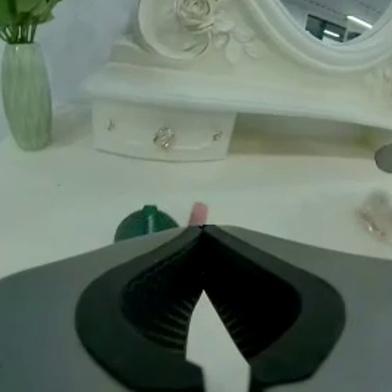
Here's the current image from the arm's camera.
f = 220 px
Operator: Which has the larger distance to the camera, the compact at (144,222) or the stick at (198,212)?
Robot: the stick
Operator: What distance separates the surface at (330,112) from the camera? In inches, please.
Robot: 10 in
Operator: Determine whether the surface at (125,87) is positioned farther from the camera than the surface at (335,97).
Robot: no
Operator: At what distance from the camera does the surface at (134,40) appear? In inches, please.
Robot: 10 in
